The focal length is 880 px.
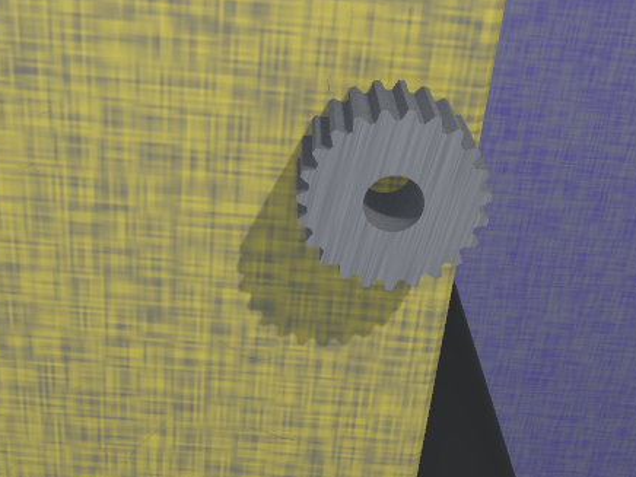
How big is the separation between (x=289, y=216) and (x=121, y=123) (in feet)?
0.156

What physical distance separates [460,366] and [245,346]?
15.72 inches

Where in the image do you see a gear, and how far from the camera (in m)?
(406, 213), 0.210 m

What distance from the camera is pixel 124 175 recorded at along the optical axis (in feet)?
0.727

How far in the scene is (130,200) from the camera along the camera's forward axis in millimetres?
224

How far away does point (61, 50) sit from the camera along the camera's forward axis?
208mm

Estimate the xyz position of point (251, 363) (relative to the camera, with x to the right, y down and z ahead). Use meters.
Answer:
(-0.019, 0.035, 0.246)

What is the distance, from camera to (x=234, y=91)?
21.3cm

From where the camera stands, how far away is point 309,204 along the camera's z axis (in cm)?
20.0

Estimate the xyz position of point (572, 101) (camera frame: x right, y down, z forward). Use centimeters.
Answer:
(25.9, -13.9, 91.4)

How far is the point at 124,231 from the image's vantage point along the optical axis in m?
0.228

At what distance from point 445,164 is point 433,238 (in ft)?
0.059

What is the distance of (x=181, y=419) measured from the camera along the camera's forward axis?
254 mm

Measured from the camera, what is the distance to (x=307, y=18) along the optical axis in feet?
0.675
